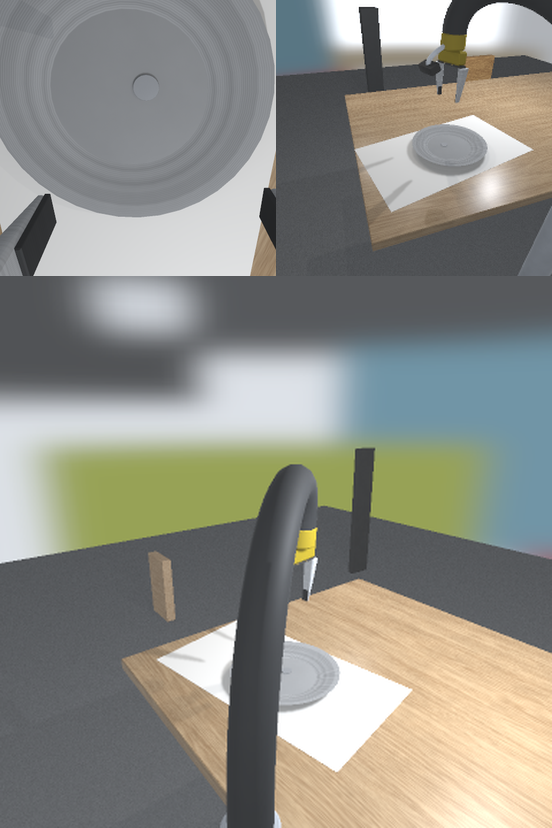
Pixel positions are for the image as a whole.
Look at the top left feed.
the spot at pixel (x=245, y=193) depth estimate (centimetres)	31
nearer item, the spot at pixel (x=77, y=260) vs the coin at (x=146, y=87)	coin at (x=146, y=87)
farther from lens, the plate at (x=95, y=110) or the spot at pixel (x=48, y=262)	spot at pixel (x=48, y=262)
range to the spot at pixel (x=87, y=171) (centimetres)	30
estimated depth of the spot at pixel (x=208, y=150) (centimetres)	28
distance from camera to the spot at pixel (x=183, y=206) (centimetres)	29
Distance (the plate at (x=95, y=110), the spot at pixel (x=48, y=262)) (centimetres)	22
spatial distance the spot at pixel (x=245, y=193) to the coin at (x=146, y=87) (centimetres)	16
